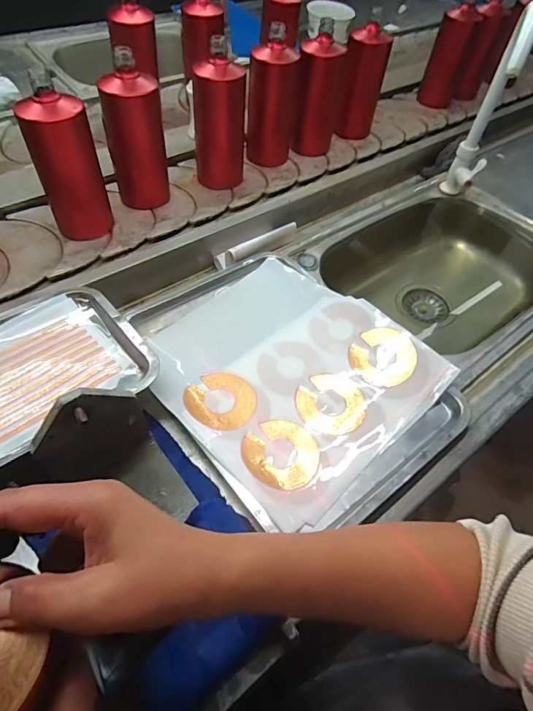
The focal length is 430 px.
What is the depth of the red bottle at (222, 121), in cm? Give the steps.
Endpoints: (219, 34), (219, 190)
Physical size ≈ 25.4 cm
Size in pixels = 190 - 34 = 156 px
Distance = focal length * physical size / size in pixels = 430 * 25.4 / 156 = 70.0 cm
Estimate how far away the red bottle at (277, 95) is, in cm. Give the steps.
Endpoints: (278, 21), (263, 167)
Physical size ≈ 25.8 cm
Size in pixels = sqrt((278 - 263)^2 + (167 - 21)^2) = 147 px
Distance = focal length * physical size / size in pixels = 430 * 25.8 / 147 = 75.5 cm
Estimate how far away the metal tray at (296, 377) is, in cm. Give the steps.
Endpoints: (159, 302), (335, 521)
Physical size ≈ 34.9 cm
Size in pixels = sqrt((335 - 159)^2 + (521 - 302)^2) = 281 px
Distance = focal length * physical size / size in pixels = 430 * 34.9 / 281 = 53.4 cm
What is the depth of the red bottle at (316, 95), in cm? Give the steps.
Endpoints: (329, 17), (306, 156)
Physical size ≈ 26.3 cm
Size in pixels = sqrt((329 - 306)^2 + (156 - 17)^2) = 141 px
Distance = focal length * physical size / size in pixels = 430 * 26.3 / 141 = 80.2 cm
